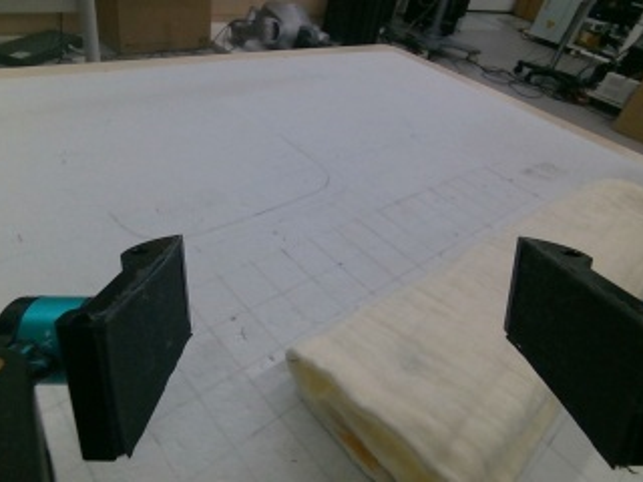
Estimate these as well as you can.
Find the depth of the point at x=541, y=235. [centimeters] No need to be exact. 26 centimeters
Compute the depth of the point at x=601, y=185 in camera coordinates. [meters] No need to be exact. 0.32 meters
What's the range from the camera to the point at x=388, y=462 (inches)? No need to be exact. 6 inches
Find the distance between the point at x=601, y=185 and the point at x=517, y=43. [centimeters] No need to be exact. 445 centimeters
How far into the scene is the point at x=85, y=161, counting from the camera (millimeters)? 259 millimeters
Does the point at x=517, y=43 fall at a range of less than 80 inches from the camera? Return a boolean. false
